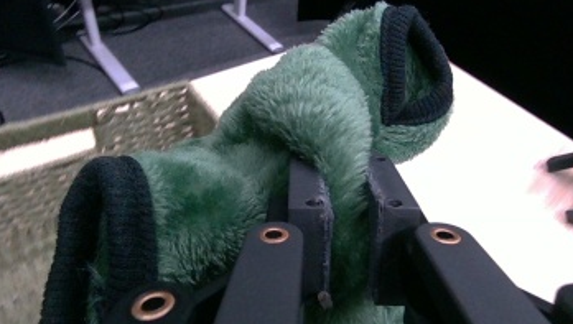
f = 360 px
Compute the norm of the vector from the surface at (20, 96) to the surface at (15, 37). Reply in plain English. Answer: roughly 24 cm
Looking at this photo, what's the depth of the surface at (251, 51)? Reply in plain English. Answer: That's 179 cm.
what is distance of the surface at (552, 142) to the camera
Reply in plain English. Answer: 55 cm from the camera.
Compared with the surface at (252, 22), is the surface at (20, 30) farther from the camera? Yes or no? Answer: No
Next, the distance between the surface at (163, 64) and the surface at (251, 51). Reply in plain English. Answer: They're about 42 cm apart.
